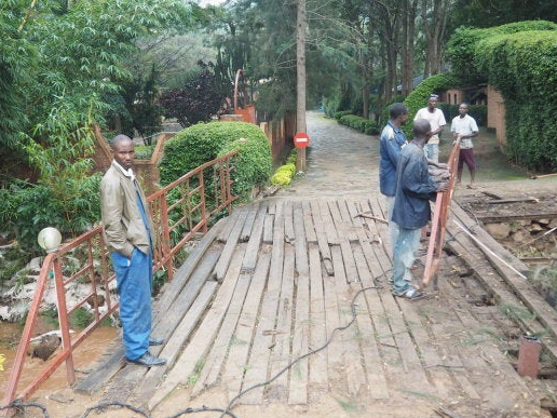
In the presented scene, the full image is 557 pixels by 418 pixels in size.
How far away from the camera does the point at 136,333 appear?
168 inches

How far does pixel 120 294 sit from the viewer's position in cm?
417

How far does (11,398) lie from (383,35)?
3049cm

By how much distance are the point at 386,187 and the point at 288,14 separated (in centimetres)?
1632

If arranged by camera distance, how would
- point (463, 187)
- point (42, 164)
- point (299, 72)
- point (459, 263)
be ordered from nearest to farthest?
point (459, 263) → point (42, 164) → point (463, 187) → point (299, 72)

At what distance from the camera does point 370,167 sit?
18.6 metres

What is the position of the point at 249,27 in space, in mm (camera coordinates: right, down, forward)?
(-1155, -7309, 22296)

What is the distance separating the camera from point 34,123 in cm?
1053

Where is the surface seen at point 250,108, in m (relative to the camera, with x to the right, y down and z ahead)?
(-0.83, -3.03, 16.74)

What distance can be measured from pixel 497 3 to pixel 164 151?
60.6 feet

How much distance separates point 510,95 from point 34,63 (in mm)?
12773

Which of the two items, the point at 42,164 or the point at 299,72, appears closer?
the point at 42,164

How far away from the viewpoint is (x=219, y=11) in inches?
833

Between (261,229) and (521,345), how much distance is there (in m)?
4.75

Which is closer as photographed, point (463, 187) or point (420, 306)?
point (420, 306)

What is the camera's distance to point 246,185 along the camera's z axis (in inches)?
400

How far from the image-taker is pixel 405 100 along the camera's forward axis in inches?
883

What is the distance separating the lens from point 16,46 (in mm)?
9337

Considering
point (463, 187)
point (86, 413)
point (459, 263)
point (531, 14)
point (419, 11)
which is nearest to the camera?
point (86, 413)

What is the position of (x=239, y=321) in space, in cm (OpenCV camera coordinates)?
(-36, 102, 509)

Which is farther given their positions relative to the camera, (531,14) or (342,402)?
(531,14)

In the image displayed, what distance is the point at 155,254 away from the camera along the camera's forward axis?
617 centimetres

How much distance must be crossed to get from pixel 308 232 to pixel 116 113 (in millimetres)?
11398
